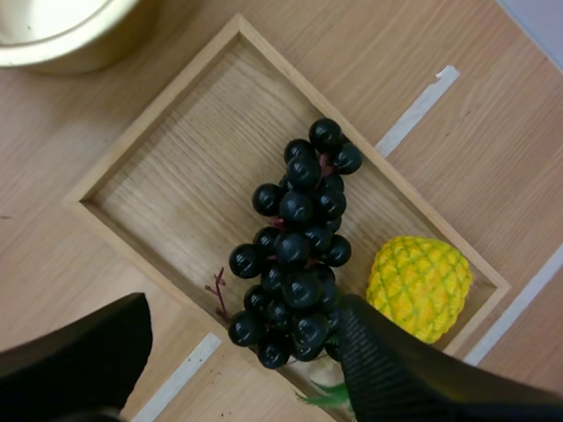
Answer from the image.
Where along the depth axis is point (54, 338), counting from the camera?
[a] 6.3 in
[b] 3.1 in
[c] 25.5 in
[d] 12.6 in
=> [b] 3.1 in
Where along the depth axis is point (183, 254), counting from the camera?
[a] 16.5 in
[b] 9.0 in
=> [b] 9.0 in
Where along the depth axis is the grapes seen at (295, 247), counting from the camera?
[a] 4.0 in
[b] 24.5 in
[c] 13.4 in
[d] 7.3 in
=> [d] 7.3 in
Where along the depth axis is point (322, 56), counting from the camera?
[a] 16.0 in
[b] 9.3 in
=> [b] 9.3 in
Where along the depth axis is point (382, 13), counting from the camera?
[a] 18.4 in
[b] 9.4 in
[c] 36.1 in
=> [b] 9.4 in
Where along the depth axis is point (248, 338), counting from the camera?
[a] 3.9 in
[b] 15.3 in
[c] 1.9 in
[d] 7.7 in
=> [d] 7.7 in
